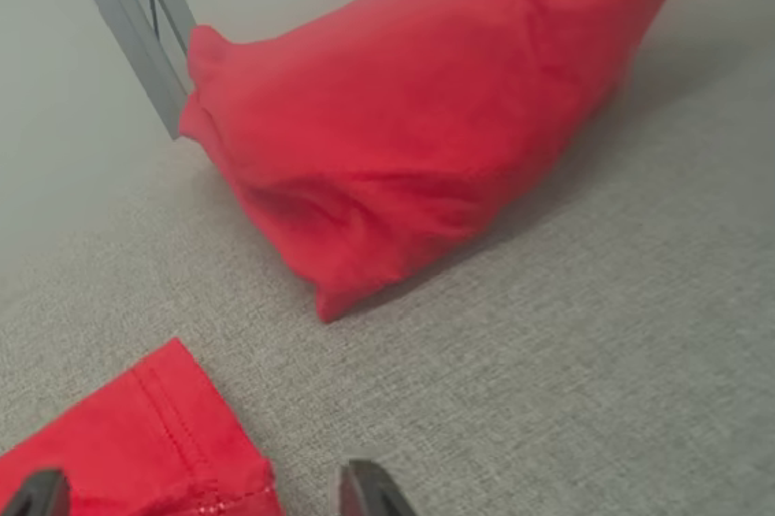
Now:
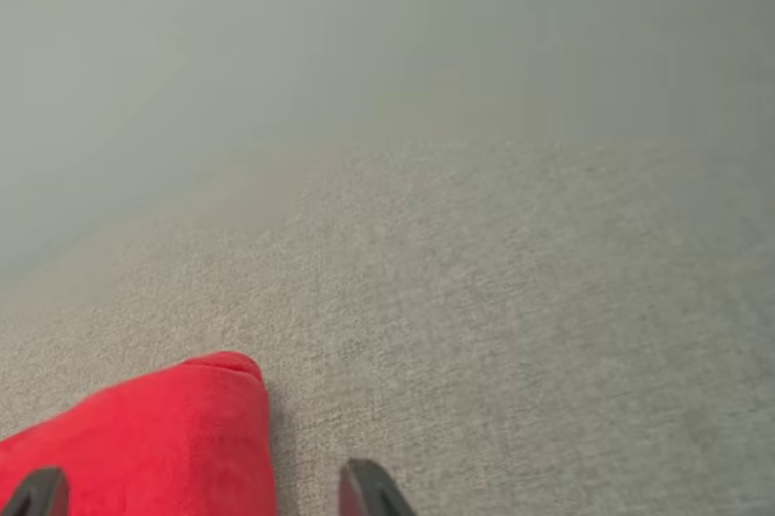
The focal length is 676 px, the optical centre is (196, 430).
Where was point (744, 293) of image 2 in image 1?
hidden
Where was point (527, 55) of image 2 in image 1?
out of view
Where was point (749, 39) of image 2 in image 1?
[94, 289]
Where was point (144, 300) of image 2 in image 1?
out of view
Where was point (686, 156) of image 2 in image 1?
[34, 396]
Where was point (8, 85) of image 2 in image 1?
out of view
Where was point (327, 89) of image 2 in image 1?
out of view
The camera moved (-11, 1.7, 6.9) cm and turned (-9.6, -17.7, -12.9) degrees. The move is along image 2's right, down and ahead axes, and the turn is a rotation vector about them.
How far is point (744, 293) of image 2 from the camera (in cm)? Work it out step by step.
Match in image 1: hidden, so can't triangulate
Depth by eye ≈ 15.0 cm
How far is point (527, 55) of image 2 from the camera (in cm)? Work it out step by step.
Match in image 1: out of view, so can't triangulate
Depth by eye ≈ 27.0 cm
